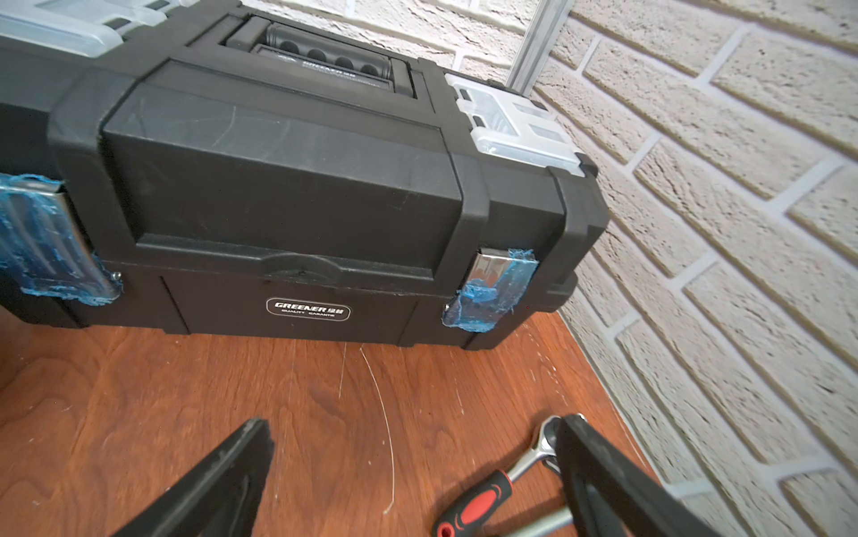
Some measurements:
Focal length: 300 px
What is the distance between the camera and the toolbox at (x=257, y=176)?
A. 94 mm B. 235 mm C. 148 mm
C
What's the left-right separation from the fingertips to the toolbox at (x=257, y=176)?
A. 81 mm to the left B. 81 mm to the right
A
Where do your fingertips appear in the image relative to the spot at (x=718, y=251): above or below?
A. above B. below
B
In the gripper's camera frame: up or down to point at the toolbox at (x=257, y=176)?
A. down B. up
B
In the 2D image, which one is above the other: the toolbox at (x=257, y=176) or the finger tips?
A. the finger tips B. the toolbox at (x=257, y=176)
B
